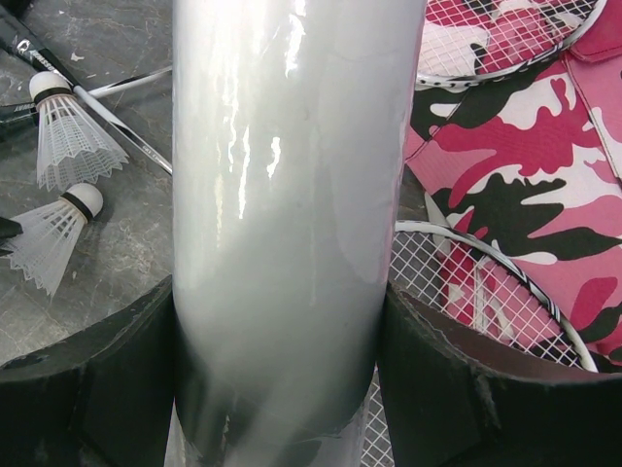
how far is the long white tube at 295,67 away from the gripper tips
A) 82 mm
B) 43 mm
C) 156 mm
A)
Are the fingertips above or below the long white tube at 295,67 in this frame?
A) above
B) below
B)
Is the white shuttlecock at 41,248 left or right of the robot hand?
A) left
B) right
A)
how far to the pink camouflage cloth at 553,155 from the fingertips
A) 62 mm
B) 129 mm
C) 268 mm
C)
